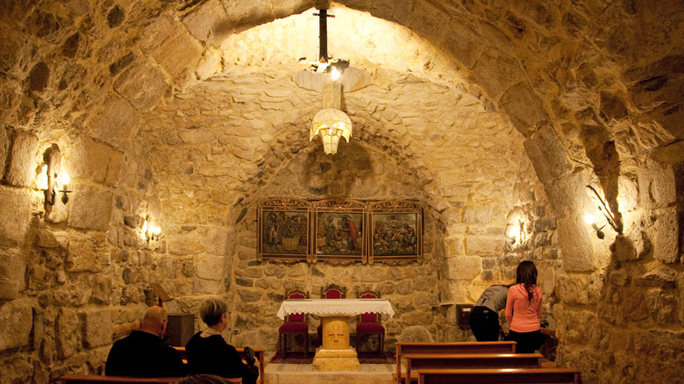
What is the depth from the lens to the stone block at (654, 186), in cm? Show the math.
Edges: (650, 158), (650, 208)
True span parallel to the image plane ~ 26.6 cm
Apparent span = 208 - 158 = 50 px
Focal length ~ 540 px
Depth = focal length * true span / apparent span = 540 * 26.6 / 50 = 287.3 cm
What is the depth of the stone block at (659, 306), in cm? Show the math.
Edges: (660, 288), (660, 324)
True span parallel to the image plane ~ 18.9 cm
Apparent span = 324 - 288 = 36 px
Depth = focal length * true span / apparent span = 540 * 18.9 / 36 = 283.5 cm
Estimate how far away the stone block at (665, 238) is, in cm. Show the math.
Edges: (666, 208), (665, 263)
True span parallel to the image plane ~ 28.7 cm
Apparent span = sqrt((666 - 665)**2 + (263 - 208)**2) = 55 px
Depth = focal length * true span / apparent span = 540 * 28.7 / 55 = 281.8 cm
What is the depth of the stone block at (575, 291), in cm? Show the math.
Edges: (556, 290), (588, 290)
True span parallel to the image plane ~ 21.8 cm
Apparent span = 588 - 556 = 32 px
Depth = focal length * true span / apparent span = 540 * 21.8 / 32 = 367.9 cm
